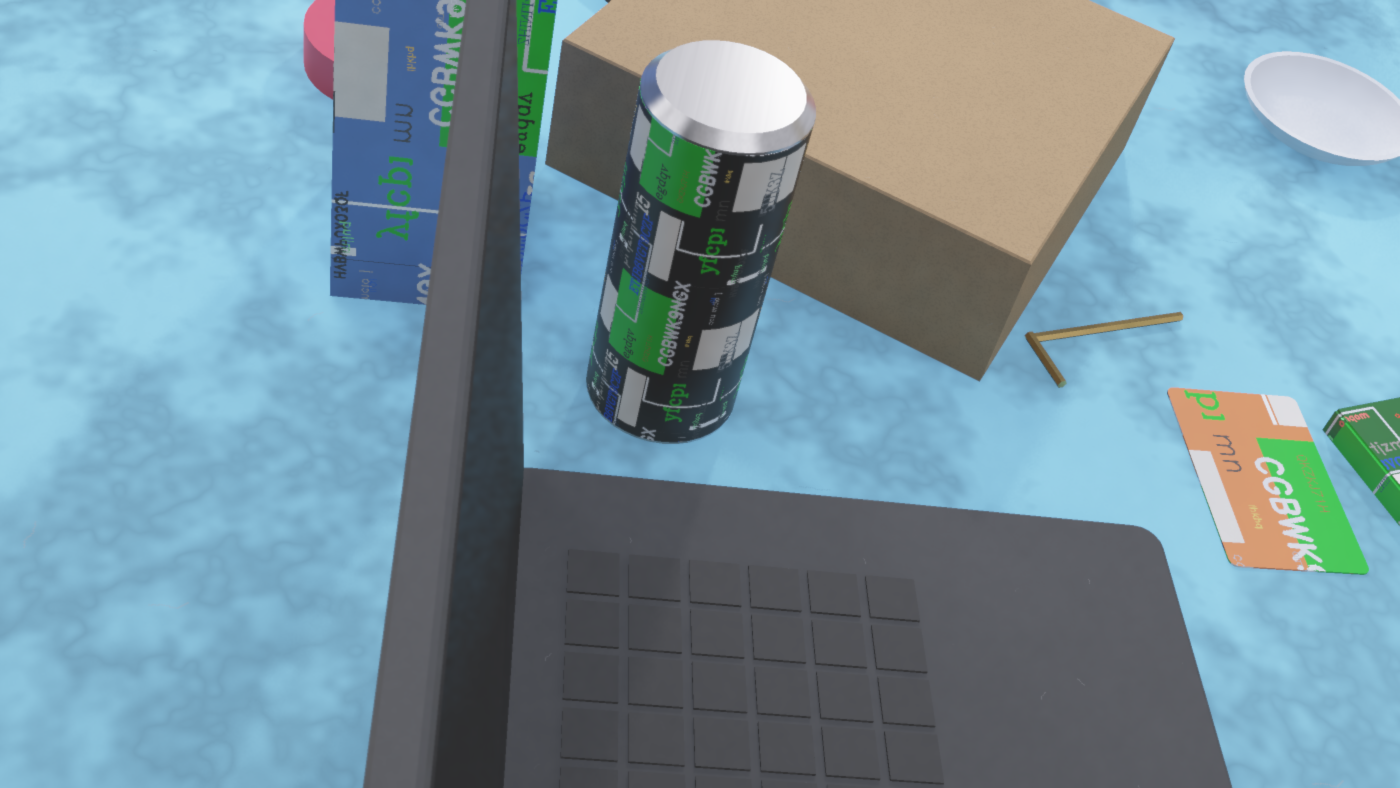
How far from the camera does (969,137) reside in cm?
60.1

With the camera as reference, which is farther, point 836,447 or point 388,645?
point 836,447

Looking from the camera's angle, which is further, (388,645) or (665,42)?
(665,42)

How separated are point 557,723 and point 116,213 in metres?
0.27

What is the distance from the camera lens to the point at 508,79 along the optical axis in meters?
0.36

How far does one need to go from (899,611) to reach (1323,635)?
0.16 m

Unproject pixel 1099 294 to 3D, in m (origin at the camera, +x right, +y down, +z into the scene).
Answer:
(0.162, -0.040, 0.648)

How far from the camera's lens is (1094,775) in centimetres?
47.3

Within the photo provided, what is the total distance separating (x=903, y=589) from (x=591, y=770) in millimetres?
122

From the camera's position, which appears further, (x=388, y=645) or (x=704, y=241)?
(x=704, y=241)

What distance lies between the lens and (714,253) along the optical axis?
482mm

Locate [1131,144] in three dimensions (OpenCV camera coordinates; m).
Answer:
(0.196, -0.114, 0.727)

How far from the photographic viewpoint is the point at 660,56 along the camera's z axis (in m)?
0.48

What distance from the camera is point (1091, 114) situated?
2.057 feet

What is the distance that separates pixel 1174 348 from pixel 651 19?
24.3 centimetres

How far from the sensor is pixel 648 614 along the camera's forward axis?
0.48 meters

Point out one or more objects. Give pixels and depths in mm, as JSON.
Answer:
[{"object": "box", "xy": [900, 142], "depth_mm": 591}, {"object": "bowl", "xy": [1324, 108], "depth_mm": 771}]

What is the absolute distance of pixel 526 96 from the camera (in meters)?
0.51
